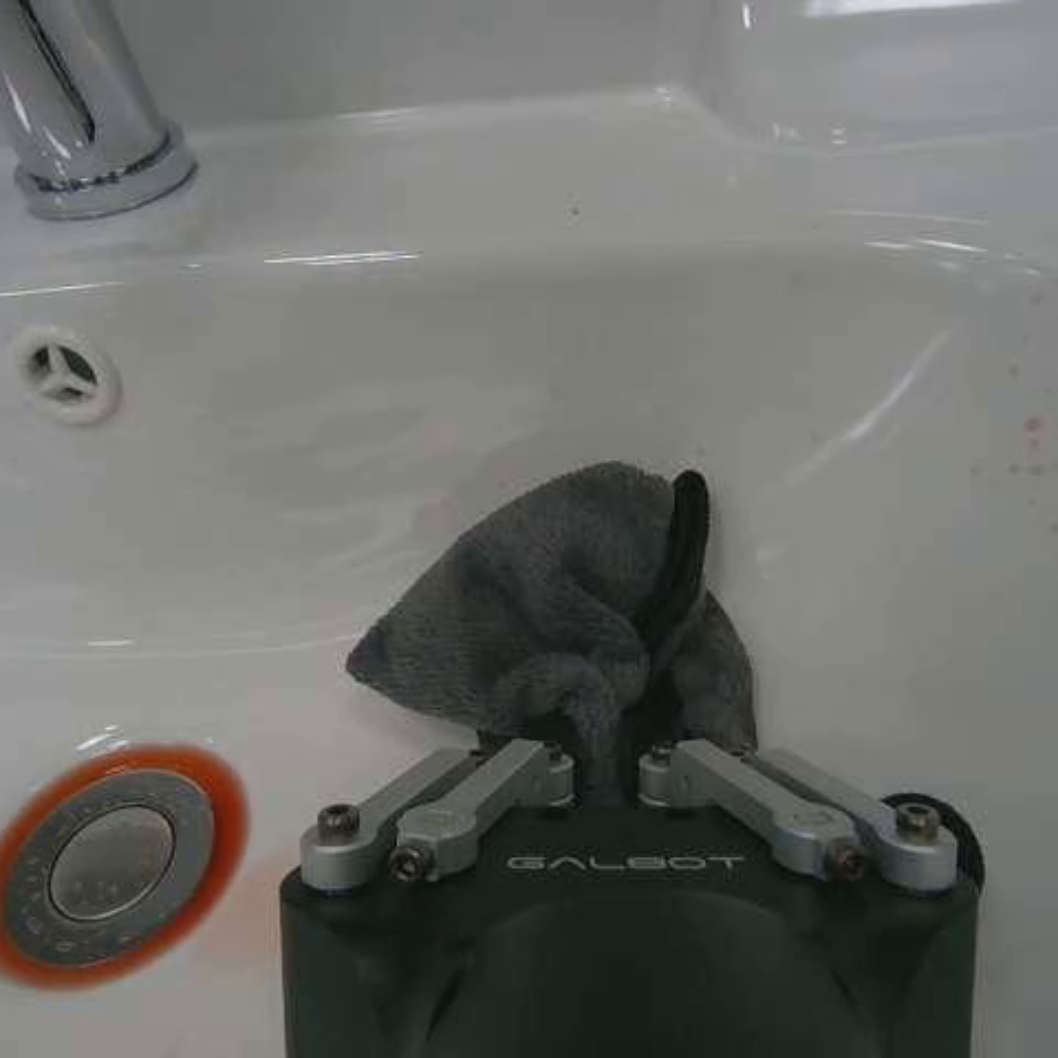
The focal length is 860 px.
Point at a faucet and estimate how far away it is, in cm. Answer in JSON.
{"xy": [69, 100], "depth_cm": 22.7}
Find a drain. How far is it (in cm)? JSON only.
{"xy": [109, 862], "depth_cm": 24.1}
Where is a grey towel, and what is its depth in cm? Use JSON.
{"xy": [565, 620], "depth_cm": 20.6}
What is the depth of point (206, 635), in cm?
27.3
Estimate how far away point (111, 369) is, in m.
0.23
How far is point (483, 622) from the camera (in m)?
0.21
